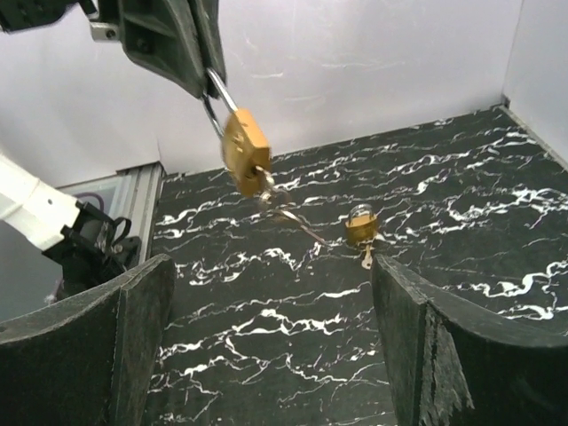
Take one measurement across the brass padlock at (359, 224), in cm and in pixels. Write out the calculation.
True size ~ 4.9 cm
Edges: (345, 227), (377, 222)
Size in pixels = sqrt((377 - 345)**2 + (227 - 222)**2) = 32 px
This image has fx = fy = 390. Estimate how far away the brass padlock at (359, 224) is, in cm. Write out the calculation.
Distance = focal length * true size / size in pixels = 390 * 4.9 / 32 = 59.7 cm
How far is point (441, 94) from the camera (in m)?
0.791
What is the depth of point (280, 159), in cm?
76.8
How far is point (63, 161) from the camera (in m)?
0.784
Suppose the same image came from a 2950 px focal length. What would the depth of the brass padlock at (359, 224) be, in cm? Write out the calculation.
Distance = focal length * true size / size in pixels = 2950 * 4.9 / 32 = 451.7 cm
